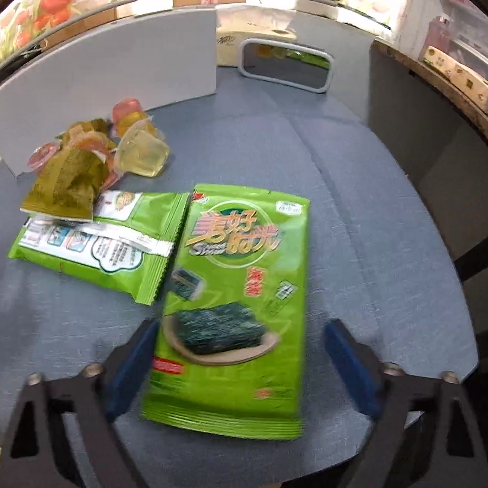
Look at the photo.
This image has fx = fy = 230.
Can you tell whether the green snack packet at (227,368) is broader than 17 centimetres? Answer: no
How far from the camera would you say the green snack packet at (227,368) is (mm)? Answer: I'd say 99 millimetres.
